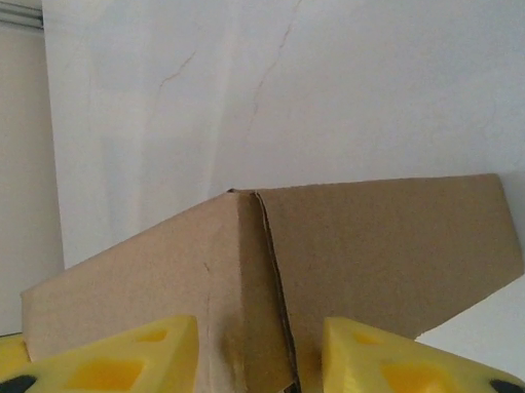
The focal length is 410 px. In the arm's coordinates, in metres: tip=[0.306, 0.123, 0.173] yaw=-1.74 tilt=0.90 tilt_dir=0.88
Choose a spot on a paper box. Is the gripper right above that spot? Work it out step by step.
Paper box: at (391, 246)
Spot straight below the gripper: (260, 334)
Error right in the picture ≈ 0.001 m
Error up in the picture ≈ 0.013 m
Picture right, in the arm's axes = (cos(yaw), sin(yaw)) = (cos(-1.74), sin(-1.74)) = (-0.168, -0.986)
Picture up, in the arm's axes = (-sin(yaw), cos(yaw)) = (0.986, -0.168)
Move = error right × picture right + error up × picture up = 0.001 × (-0.168, -0.986) + 0.013 × (0.986, -0.168) = (0.013, -0.003) m
New position = tip + move = (0.306, 0.123) + (0.013, -0.003) = (0.319, 0.120) m
Distance to move = √(0.013² + (-0.003)²) = 0.013 m
Lined up (within 0.02 m)? 0.013 < 0.02, so yes
